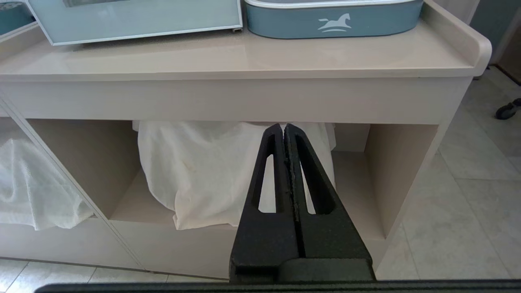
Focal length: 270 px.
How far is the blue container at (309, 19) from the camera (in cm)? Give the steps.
True size: about 30.9 cm
Opposite edges: (247, 19), (418, 19)
Apparent size = 418 - 247 = 171 px
Distance from the camera = focal length * true size / apparent size = 270 * 30.9 / 171 = 48.8 cm
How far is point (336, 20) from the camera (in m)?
0.46
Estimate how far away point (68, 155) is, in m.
0.66
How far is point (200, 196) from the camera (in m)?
0.75
